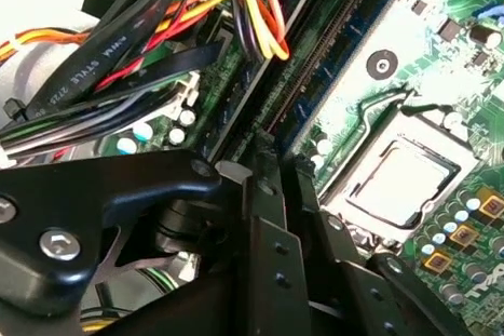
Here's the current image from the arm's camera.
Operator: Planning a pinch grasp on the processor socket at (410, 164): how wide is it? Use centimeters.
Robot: 5.5 cm
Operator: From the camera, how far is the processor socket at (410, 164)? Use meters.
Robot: 0.180 m
